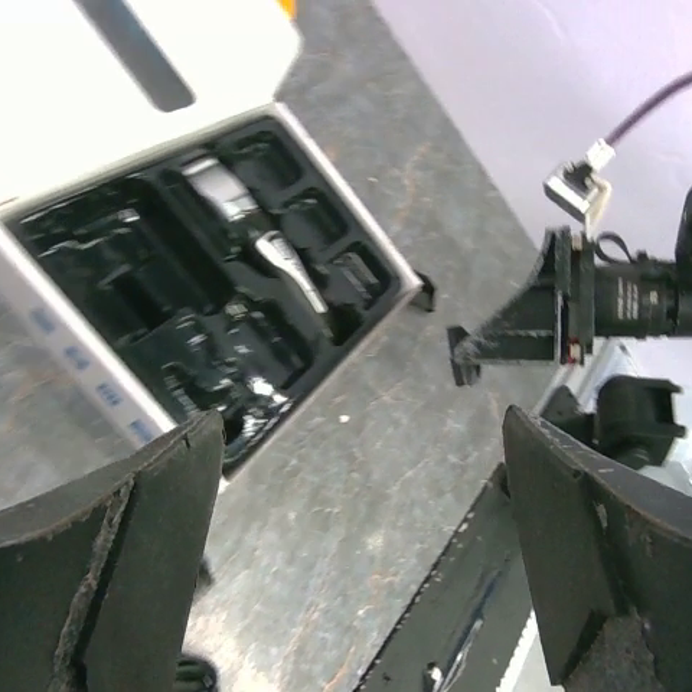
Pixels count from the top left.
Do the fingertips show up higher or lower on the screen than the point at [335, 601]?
higher
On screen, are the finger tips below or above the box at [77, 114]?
below
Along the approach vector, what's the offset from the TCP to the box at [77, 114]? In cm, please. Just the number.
27
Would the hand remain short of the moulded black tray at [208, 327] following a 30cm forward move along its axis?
no
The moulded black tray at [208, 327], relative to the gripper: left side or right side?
left
